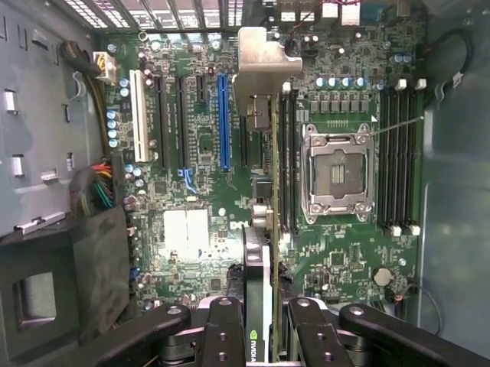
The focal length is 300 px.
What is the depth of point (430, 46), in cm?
29.4
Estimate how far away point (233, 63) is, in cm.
29.5
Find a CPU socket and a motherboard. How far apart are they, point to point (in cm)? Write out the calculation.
CPU socket: pixel (338, 167), depth ≈ 31.0 cm
Motherboard: pixel (197, 167), depth ≈ 30.6 cm
Offset across the image ≈ 14.3 cm
Depth offset = 31.0 − 30.6 = 0.4 cm
Total distance = √(offset across the image² + depth offset²) = √(14.3² + 0.4²) = 14.3 cm
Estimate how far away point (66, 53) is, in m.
0.23
